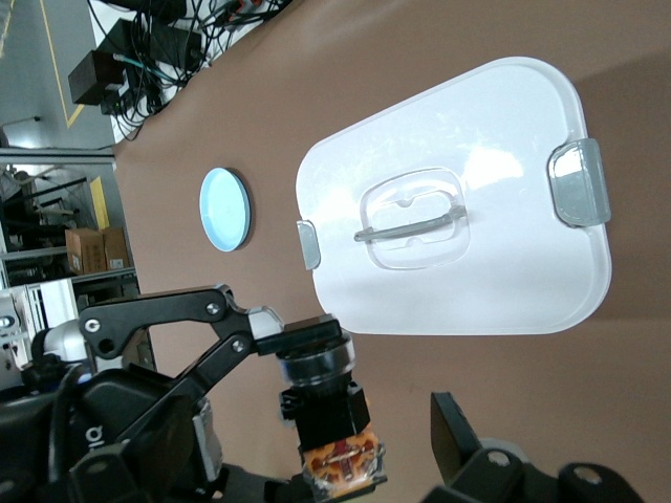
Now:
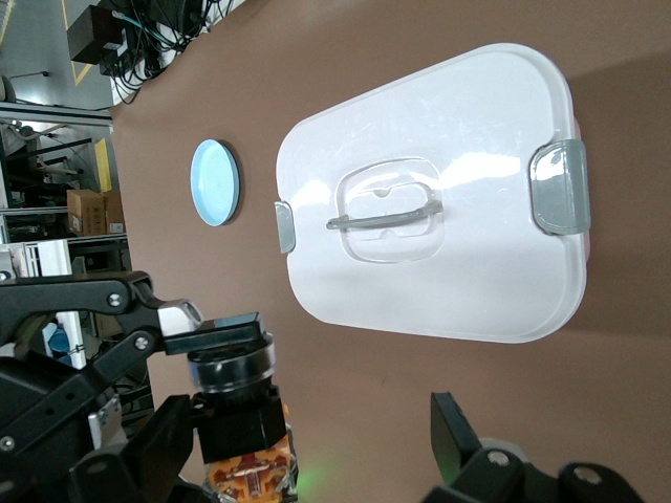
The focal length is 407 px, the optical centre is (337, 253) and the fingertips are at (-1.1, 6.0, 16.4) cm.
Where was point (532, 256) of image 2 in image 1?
[557, 249]
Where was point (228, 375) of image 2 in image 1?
[316, 369]
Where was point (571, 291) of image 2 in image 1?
[599, 279]
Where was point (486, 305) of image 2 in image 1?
[516, 300]
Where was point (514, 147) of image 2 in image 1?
[531, 150]
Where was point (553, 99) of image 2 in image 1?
[564, 103]
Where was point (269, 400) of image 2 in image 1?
[350, 391]
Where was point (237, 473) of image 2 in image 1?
[331, 459]
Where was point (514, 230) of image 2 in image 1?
[538, 226]
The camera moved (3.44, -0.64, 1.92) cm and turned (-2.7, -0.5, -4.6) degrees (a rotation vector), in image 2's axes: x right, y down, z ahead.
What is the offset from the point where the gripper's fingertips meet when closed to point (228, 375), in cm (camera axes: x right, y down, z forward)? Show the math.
Match in image 1: (316, 369)
Lens distortion: small
With the camera's turn undone = (316, 369) rotated by (2.7, 0.5, 4.6) degrees = (311, 347)
Disparity in x = 311 - 228 = 83 px
Pixels from centre = 311 - 337 = -26 px
Depth = (focal length * move right - pixels from centre * move ahead) / disparity = (407 * 3.44 - (-26) * 1.92) / 83 = (1400.08 - (-49.92)) / 83 = 1450 / 83 = 17.5 cm
Right of the camera = (x - centre x) * depth / focal length = (228 - 337) * 17.5 / 407 = -4.7 cm
Down from the camera = (y - centre y) * depth / focal length = (375 - 253) * 17.5 / 407 = 5.2 cm
From the fingertips = (right, down, depth) - fingertips = (-4.7, 5.2, 17.5) - (-1.1, 6.0, 16.4) = (-3.6, -0.8, 1.1) cm
Between the fingers? maybe
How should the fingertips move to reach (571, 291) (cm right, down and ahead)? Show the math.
Match in image 1: (599, 279)
Lens distortion: small
With the camera's turn undone = (599, 279) rotated by (2.7, 0.5, 4.6) degrees = (601, 281)
Disparity in x = 601 - 571 = 30 px
Pixels from centre = 601 - 337 = 264 px
Depth = (focal length * move right - pixels from centre * move ahead) / disparity = (407 * 3.44 - 264 * 1.92) / 30 = (1400.08 - 506.88) / 30 = 893.2 / 30 = 29.8 cm
Right of the camera: about 17.3 cm
Down from the camera: about 2.9 cm
From the fingertips = (right, down, depth) - fingertips = (17.3, 2.9, 29.8) - (-1.1, 6.0, 16.4) = (18.4, -3.1, 13.4) cm
Between the fingers? no
